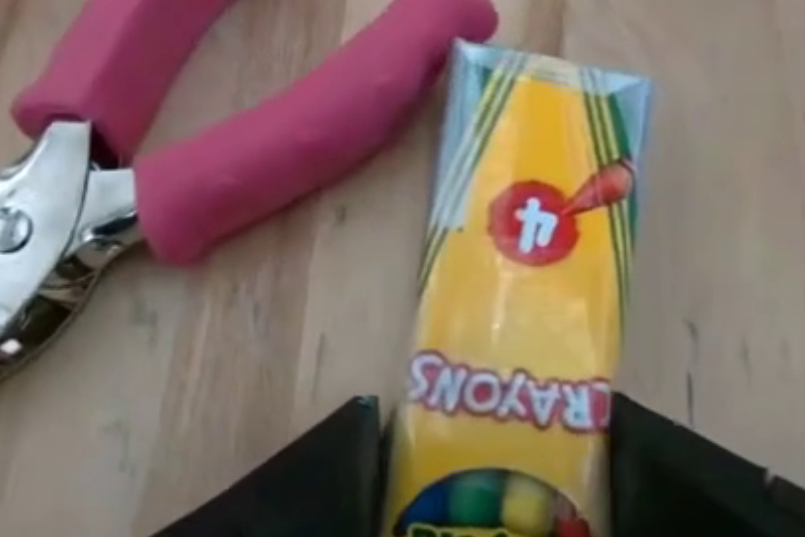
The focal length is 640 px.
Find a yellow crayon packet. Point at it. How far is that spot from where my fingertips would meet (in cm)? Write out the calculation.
Where the fingertips would meet: at (490, 418), depth ~ 10.9 cm
Yellow crayon packet: at (517, 327), depth ~ 9.2 cm
Ahead = object depth - fingertip depth = 9.2 - 10.9 = -1.7 cm
Right of the fingertips ~ 0.2 cm
Down from the fingertips ~ -1.6 cm
Distance = sqrt(ahead**2 + right**2 + down**2) = sqrt((-1.7)**2 + 0.2**2 + (-1.6)**2) = 2.3 cm
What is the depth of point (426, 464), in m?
0.09
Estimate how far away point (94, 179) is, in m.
0.10
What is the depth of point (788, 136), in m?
0.11
